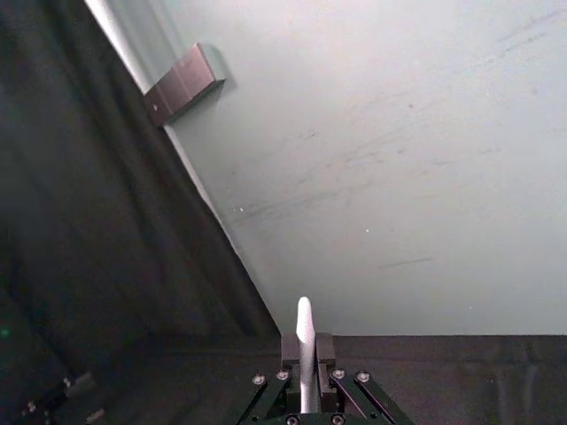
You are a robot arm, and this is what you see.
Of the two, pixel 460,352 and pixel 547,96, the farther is pixel 547,96.
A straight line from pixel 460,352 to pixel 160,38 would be 88 cm long.
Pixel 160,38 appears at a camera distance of 84 cm.
